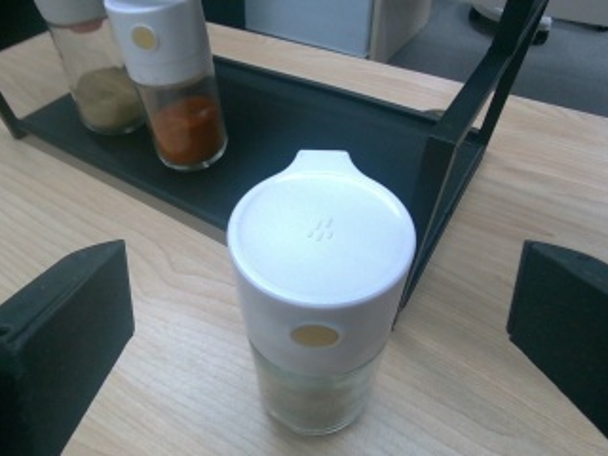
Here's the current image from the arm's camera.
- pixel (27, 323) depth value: 60 mm.
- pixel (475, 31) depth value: 2035 mm.
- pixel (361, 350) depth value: 146 mm.
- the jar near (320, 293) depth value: 122 mm.
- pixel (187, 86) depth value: 290 mm.
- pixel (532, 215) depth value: 334 mm.
